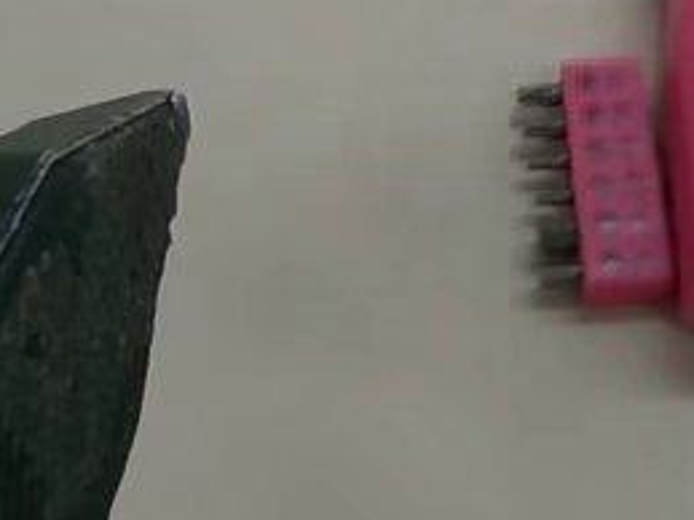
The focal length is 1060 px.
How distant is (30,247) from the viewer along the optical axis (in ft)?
0.227

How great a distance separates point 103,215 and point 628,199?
0.129 metres

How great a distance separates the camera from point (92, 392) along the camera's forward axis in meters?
0.078

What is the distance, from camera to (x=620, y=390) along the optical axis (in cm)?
17.5

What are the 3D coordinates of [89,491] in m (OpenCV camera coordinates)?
(-0.018, 0.016, 0.078)

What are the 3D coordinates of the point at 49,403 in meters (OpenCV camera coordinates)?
(-0.019, 0.009, 0.072)

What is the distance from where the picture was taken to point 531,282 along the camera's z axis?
7.48 inches

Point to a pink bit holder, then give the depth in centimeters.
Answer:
[609,180], 19.2 centimeters

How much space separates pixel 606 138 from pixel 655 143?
1.1 cm

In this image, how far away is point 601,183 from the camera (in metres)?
0.192

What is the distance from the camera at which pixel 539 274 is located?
0.626 ft

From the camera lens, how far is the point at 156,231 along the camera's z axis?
0.095 metres

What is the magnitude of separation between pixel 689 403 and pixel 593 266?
0.029 m

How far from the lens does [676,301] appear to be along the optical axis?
0.181 m

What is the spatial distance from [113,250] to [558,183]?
0.432 feet
